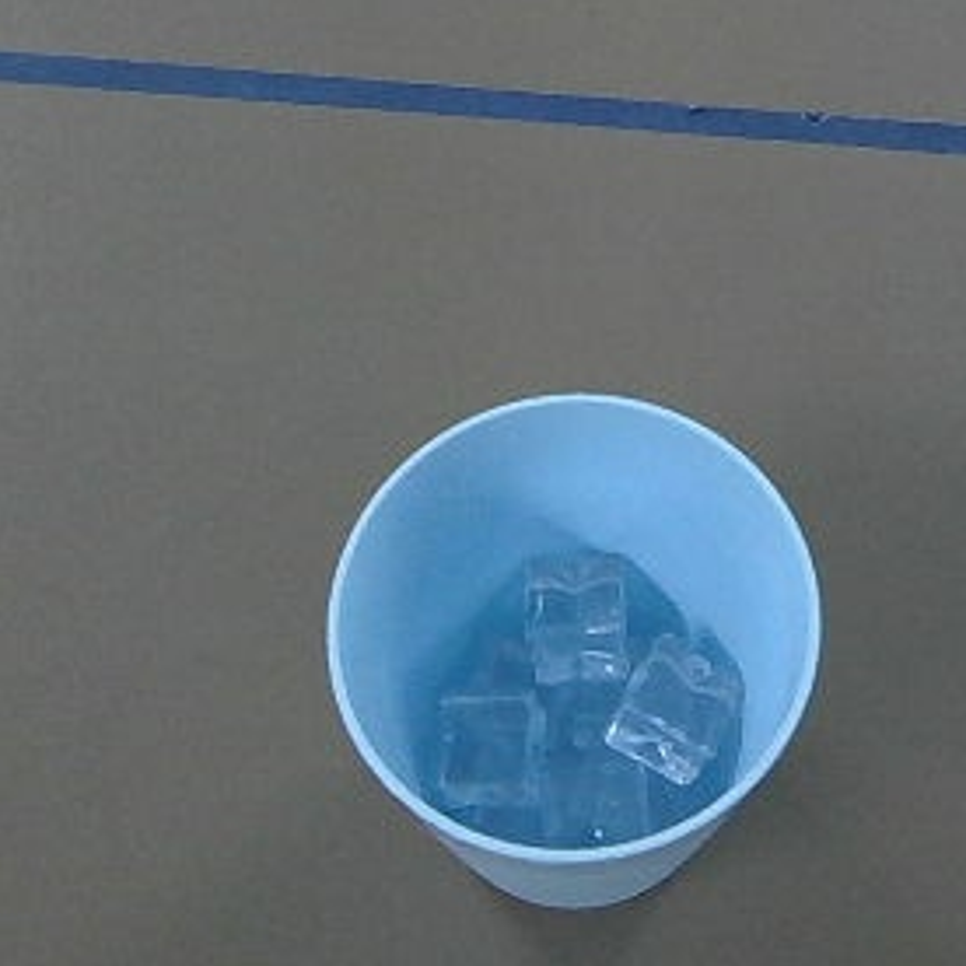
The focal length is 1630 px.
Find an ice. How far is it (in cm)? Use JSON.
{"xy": [673, 722], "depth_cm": 30.5}
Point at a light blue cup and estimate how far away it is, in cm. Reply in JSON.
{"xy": [628, 477], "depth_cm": 29.5}
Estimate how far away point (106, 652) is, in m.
0.333
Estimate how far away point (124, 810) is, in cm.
31.6
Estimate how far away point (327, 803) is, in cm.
31.8
